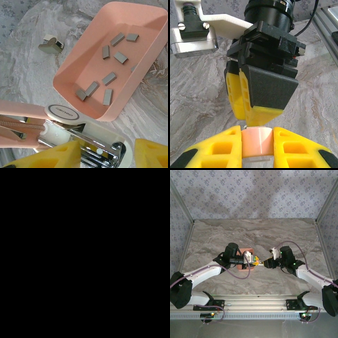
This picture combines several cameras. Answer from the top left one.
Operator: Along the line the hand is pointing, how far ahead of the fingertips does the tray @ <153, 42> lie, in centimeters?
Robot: 13.7
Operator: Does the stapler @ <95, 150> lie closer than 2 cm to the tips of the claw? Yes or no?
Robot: Yes
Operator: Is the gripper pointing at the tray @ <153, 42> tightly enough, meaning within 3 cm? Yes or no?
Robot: No
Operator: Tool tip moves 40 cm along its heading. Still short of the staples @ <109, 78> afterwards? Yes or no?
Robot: No
